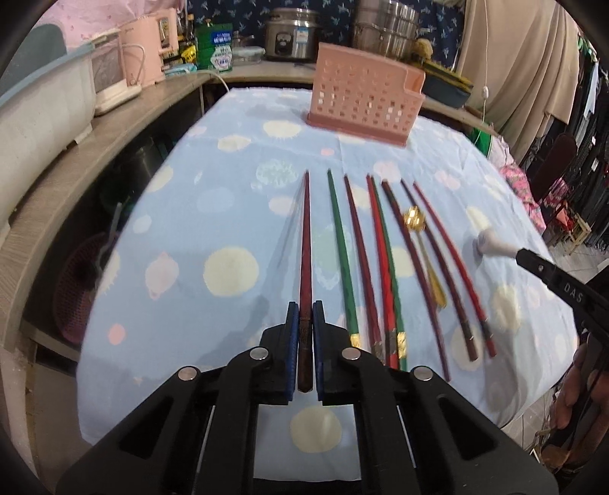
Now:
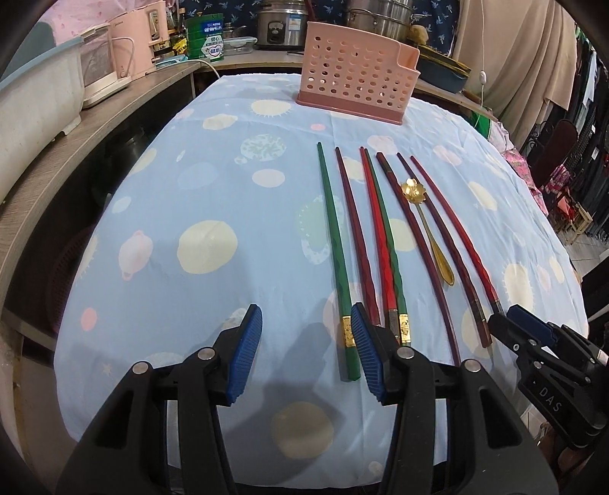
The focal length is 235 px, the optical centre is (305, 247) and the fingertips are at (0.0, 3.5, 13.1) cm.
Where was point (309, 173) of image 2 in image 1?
[320, 201]
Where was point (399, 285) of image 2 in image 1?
[398, 308]
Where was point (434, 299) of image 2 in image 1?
[429, 320]
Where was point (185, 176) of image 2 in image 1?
[203, 199]
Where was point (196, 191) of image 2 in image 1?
[216, 216]
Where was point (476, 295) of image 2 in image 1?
[466, 315]
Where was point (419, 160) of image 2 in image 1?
[421, 186]
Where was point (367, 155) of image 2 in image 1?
[373, 184]
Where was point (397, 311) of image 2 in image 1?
[396, 331]
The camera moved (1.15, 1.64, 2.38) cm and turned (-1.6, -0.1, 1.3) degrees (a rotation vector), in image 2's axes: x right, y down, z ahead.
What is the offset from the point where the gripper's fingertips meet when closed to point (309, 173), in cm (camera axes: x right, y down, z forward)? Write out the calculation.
In image 1: (320, 201)
Lens distortion: too large to triangulate
Depth by eye ≈ 22.0 cm
Right of the camera ≈ 0.4 cm
Down from the camera ≈ -7.1 cm
Offset = (right, down, depth) − fingertips = (0.4, -7.1, 22.0) − (0.0, 3.5, 13.1) = (0.4, -10.6, 8.9) cm
Between the fingers? no
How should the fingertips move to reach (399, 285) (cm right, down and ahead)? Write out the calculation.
In image 1: (398, 308)
Lens distortion: too large to triangulate
Depth by eye ≈ 15.5 cm
Right of the camera ≈ 6.7 cm
Down from the camera ≈ 2.7 cm
Offset = (right, down, depth) − fingertips = (6.7, 2.7, 15.5) − (0.0, 3.5, 13.1) = (6.7, -0.8, 2.4) cm
Between the fingers? no
